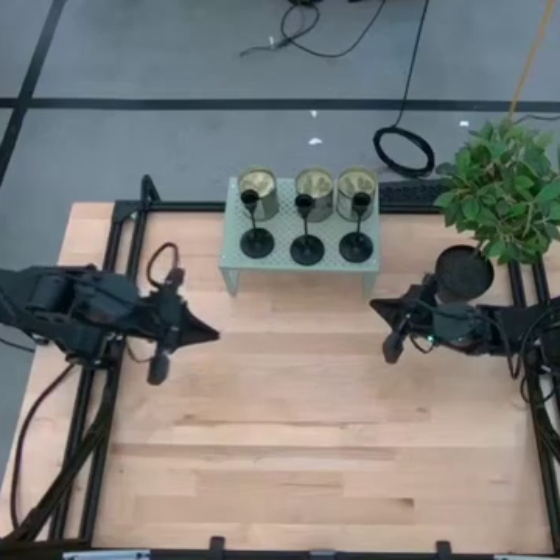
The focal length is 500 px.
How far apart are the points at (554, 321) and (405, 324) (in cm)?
23.7
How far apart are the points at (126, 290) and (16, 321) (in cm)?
32.3
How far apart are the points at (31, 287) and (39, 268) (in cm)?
2.9
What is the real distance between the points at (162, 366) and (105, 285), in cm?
14.6
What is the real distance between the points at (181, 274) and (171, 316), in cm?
10.3
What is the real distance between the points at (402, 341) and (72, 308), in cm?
50.8
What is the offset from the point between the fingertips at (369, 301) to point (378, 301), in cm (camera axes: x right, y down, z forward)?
1.6, -0.1, -1.4
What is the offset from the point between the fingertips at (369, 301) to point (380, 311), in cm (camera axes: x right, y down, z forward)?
1.8, 1.9, -2.1
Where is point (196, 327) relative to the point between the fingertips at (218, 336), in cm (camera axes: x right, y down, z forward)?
-3.2, -1.7, -1.6
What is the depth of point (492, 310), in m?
0.828
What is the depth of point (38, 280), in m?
0.689
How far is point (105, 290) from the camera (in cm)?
64.5
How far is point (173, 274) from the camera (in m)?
0.780
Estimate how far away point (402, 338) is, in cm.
83.9
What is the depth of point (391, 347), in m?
0.825
